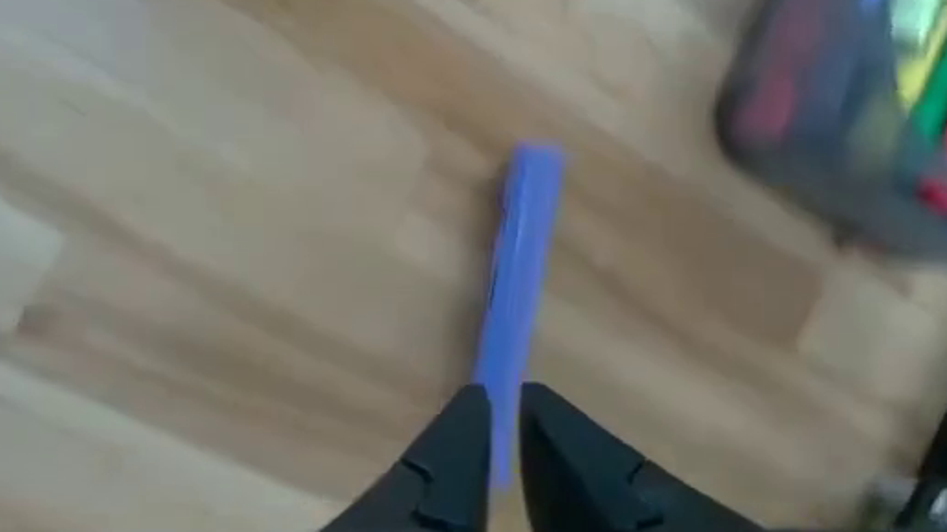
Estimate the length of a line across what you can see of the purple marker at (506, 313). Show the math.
Physical span ≈ 1.8 cm
Edges: (487, 310), (535, 318)
Span in the image = √((535 - 487)² + (318 - 310)²) = 49 px
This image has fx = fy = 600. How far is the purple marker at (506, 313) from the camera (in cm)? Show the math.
Depth = focal length × physical span / span in the image = 600 × 1.8 / 49 = 22.0 cm
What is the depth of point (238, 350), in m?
0.198
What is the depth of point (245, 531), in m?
0.202
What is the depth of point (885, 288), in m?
0.259
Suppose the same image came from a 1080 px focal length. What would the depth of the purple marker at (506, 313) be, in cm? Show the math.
Depth = focal length × physical span / span in the image = 1080 × 1.8 / 49 = 39.7 cm
